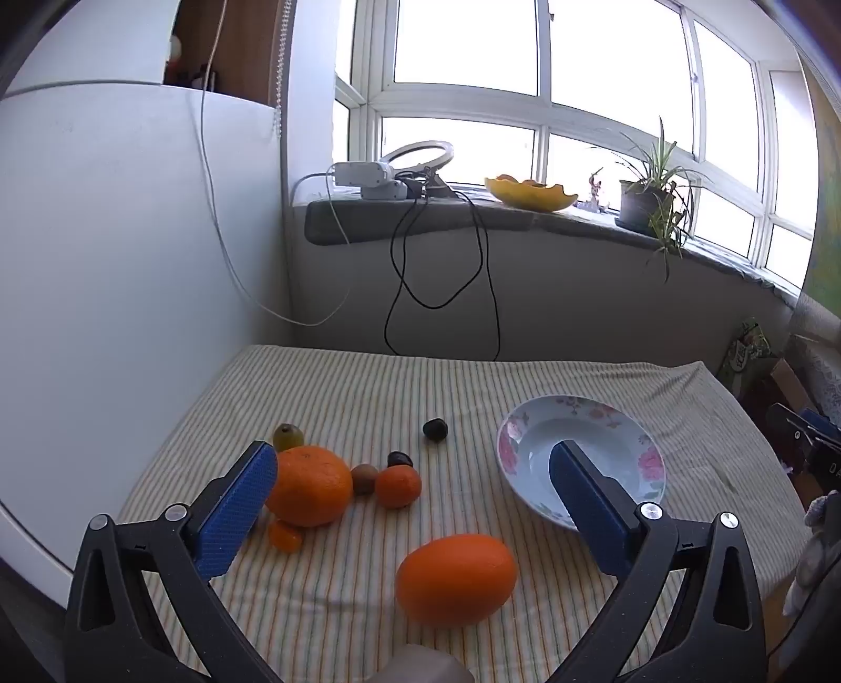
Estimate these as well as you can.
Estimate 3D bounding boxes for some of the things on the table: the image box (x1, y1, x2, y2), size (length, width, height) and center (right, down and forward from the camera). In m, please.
1. orange oval fruit: [396, 534, 518, 628]; [0.069, 0.053, 0.066]; [0.021, 0.155, 0.157] m
2. orange oval fruit: [268, 520, 302, 553]; [0.026, 0.018, 0.020]; [-0.103, 0.153, 0.198] m
3. orange oval fruit: [374, 465, 422, 509]; [0.035, 0.024, 0.032]; [-0.018, 0.123, 0.244] m
4. small black ball: [422, 418, 448, 443]; [0.020, 0.013, 0.017]; [0.015, 0.092, 0.316] m

